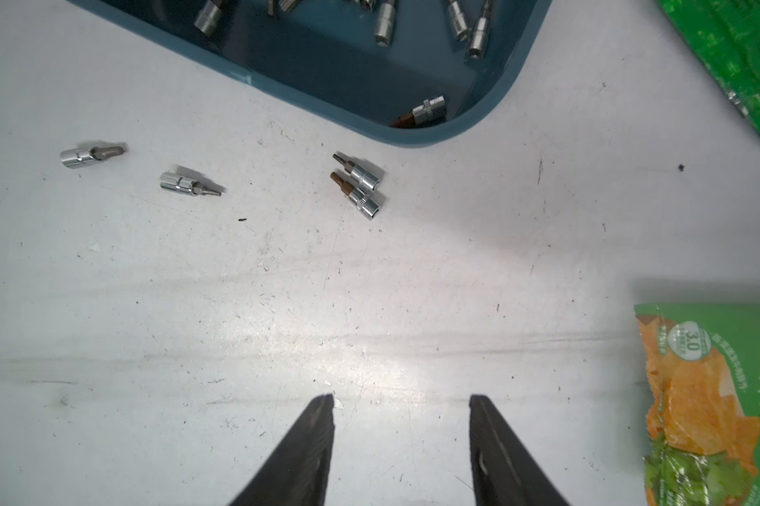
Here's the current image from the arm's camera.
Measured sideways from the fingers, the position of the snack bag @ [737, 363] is 18.8cm to the right.
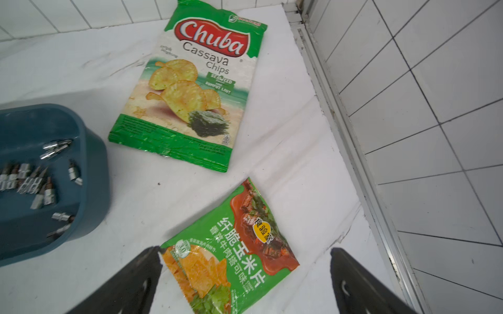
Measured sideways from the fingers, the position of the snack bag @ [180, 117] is 10.7cm to the left.
